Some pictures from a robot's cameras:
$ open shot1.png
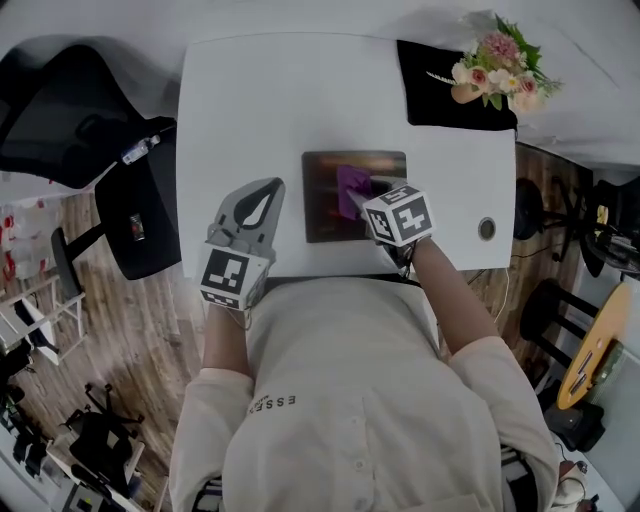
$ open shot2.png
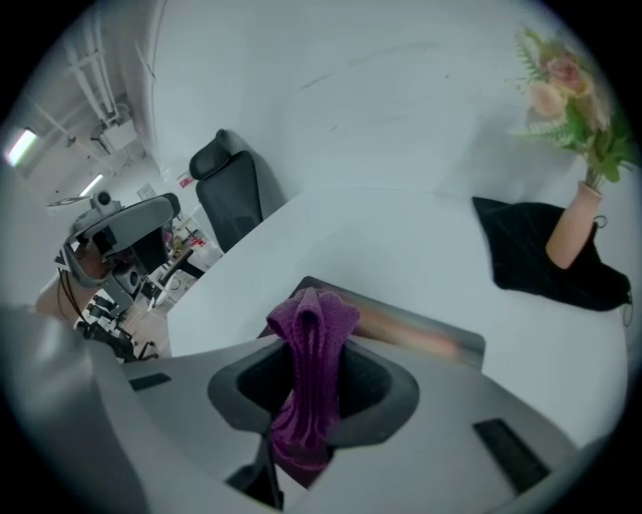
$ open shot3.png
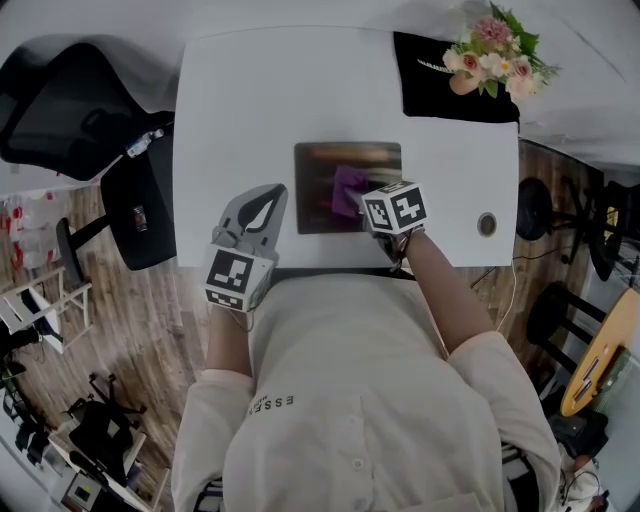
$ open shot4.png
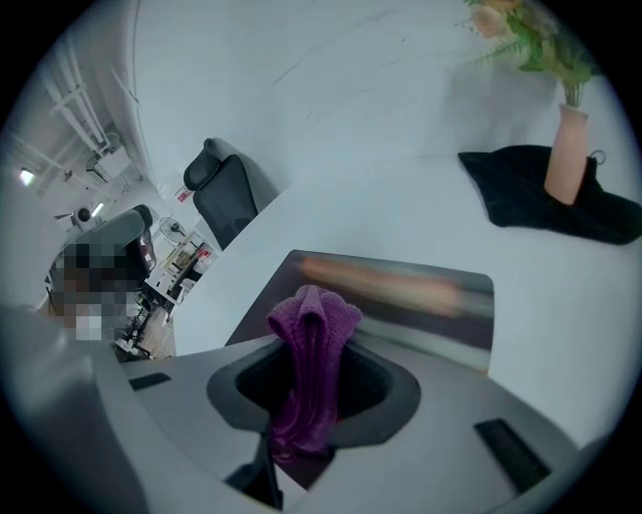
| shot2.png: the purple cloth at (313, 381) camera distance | 7.8 centimetres |
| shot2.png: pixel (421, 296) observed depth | 15.7 centimetres |
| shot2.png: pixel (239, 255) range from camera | 35.8 centimetres |
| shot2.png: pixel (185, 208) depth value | 106.2 centimetres |
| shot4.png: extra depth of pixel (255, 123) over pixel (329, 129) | 6.9 centimetres |
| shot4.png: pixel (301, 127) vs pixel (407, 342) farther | pixel (301, 127) |
